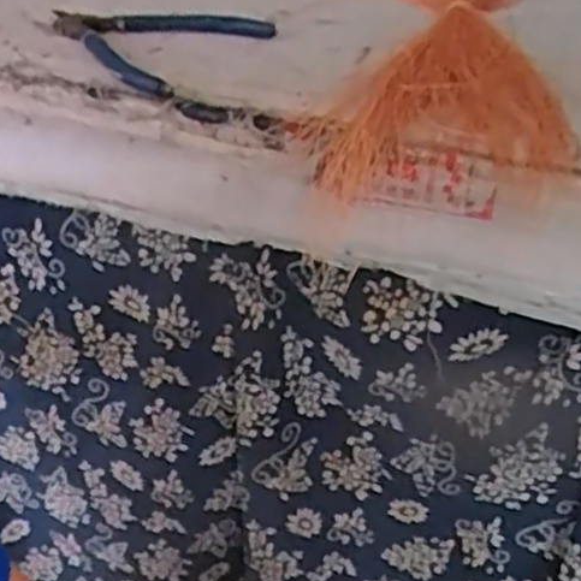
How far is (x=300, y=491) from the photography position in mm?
637

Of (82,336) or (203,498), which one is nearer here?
(82,336)

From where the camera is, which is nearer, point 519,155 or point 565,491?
point 519,155

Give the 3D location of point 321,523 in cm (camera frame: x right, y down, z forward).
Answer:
(2.5, 18.8, 66.9)

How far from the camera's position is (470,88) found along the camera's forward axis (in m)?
0.492

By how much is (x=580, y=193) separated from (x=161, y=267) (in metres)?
0.272

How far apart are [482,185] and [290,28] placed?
0.216 metres

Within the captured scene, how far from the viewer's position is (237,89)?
50.3cm

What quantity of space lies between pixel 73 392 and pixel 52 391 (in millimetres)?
18

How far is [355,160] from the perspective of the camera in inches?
17.86

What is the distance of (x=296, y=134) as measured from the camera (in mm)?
470

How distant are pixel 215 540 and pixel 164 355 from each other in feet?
0.717

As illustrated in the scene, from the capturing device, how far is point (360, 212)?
1.563 ft

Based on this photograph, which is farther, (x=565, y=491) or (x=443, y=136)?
(x=565, y=491)

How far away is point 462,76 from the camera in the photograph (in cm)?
50.3

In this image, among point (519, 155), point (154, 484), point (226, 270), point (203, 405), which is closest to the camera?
point (519, 155)

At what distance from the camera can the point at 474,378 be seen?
0.542 meters

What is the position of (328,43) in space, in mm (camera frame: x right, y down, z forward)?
(25, -162, 552)

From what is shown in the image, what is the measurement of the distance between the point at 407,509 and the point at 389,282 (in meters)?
0.201

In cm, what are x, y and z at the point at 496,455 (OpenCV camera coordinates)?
(13.5, 10.8, 54.4)

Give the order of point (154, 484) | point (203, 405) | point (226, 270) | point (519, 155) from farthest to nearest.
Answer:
point (154, 484) → point (203, 405) → point (226, 270) → point (519, 155)

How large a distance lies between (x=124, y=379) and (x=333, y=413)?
165 mm

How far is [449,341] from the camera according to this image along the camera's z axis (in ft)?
1.694
